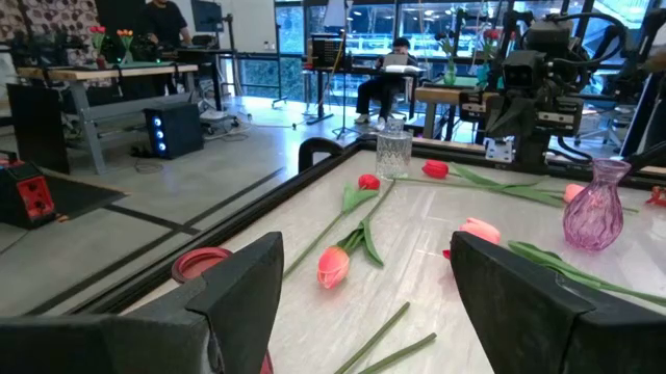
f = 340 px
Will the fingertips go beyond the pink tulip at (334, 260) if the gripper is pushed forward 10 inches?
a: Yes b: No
a
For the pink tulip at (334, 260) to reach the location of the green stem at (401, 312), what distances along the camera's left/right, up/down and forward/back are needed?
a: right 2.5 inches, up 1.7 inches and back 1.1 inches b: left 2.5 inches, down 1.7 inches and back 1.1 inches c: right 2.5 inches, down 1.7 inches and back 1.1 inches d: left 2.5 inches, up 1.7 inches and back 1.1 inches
c
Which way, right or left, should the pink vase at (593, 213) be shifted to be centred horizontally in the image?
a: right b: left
b
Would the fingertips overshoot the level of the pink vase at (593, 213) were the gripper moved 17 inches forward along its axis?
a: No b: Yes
b
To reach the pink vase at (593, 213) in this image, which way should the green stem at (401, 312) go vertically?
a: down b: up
b
